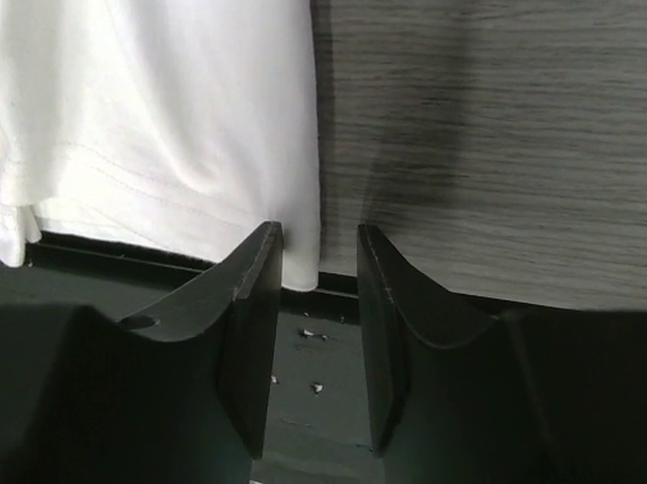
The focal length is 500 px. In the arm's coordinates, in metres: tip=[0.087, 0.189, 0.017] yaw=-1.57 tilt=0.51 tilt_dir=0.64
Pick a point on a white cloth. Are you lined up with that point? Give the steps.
White cloth: pixel (115, 87)
Where the gripper would land: (317, 237)
Offset right in the picture ~ -0.064 m
Offset up in the picture ~ 0.040 m
Picture right, in the arm's axes = (cos(yaw), sin(yaw)) = (cos(-1.57), sin(-1.57)) = (0.001, -1.000)
Picture up, in the arm's axes = (-sin(yaw), cos(yaw)) = (1.000, 0.001)
Move = offset right * picture right + offset up * picture up = -0.064 * (0.001, -1.000) + 0.040 * (1.000, 0.001) = (0.040, 0.064) m
New position = tip + move = (0.087, 0.189) + (0.040, 0.064) = (0.127, 0.253) m
Length of the move = sqrt(0.040**2 + 0.064**2) = 0.075 m
Lined up (within 0.02 m)? 0.075 >= 0.02, so no
